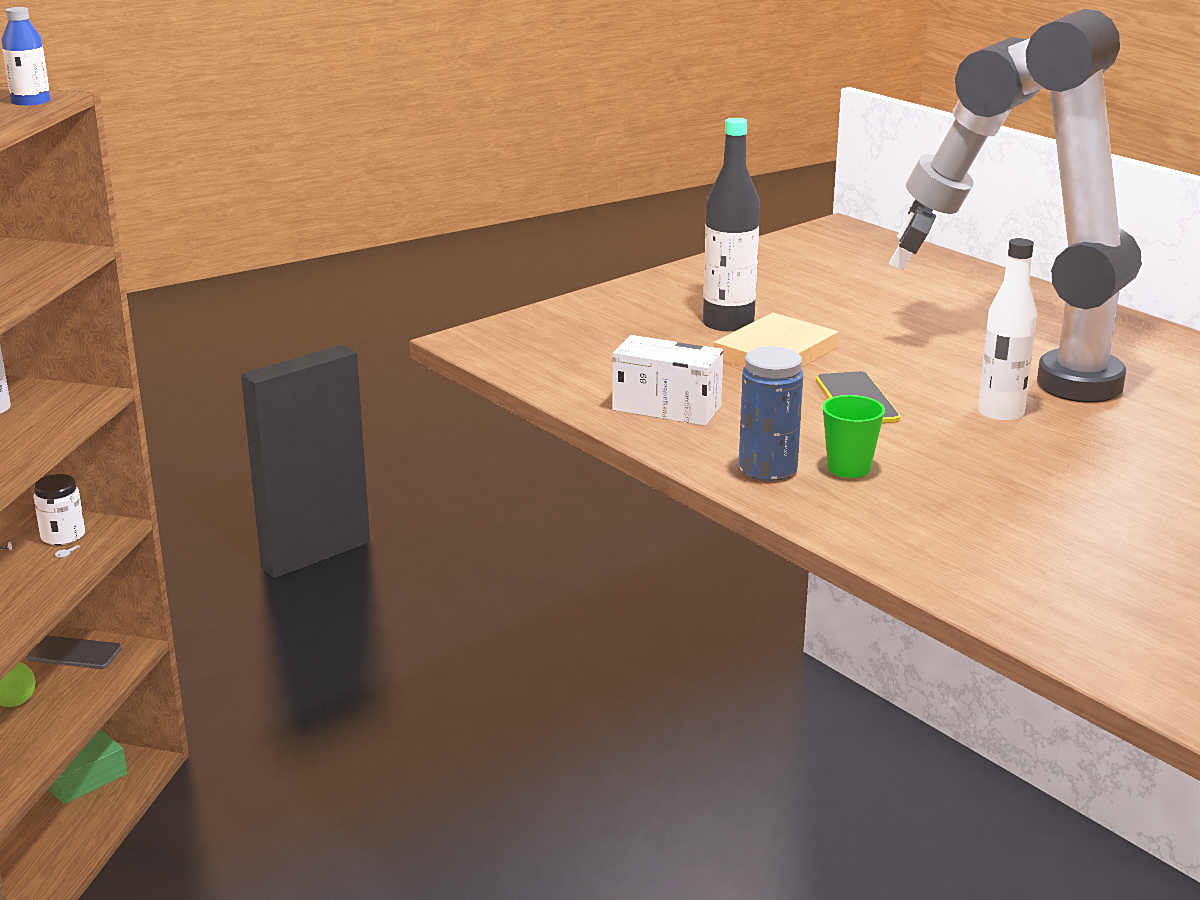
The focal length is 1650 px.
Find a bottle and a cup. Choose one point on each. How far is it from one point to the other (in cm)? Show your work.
Bottle: at (1009, 339), depth ≈ 207.5 cm
Cup: at (851, 433), depth ≈ 194.3 cm
Difference across the image ≈ 25.0 cm
Depth difference = 207.5 - 194.3 = 13.2 cm
Total distance = √(difference across the image² + depth difference²) = √(25.0² + 13.2²) = 28.3 cm
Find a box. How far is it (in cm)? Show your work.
Location: (780, 335)
Edges: (715, 341), (837, 339)
Span in the image = √((837 - 715)² + (341 - 339)²) = 122 px
True span ≈ 17.4 cm
Distance = focal length × true span / span in the image = 1650 × 17.4 / 122 = 235.3 cm
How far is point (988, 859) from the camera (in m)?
2.74
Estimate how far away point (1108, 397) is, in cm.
217.1
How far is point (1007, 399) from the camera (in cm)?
211.1
